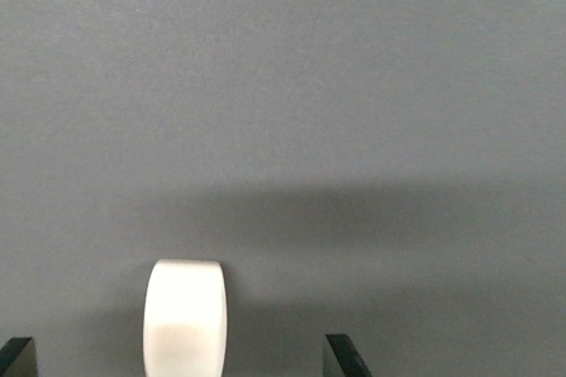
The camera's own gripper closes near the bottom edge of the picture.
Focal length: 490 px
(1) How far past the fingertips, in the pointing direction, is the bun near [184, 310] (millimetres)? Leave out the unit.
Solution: 54
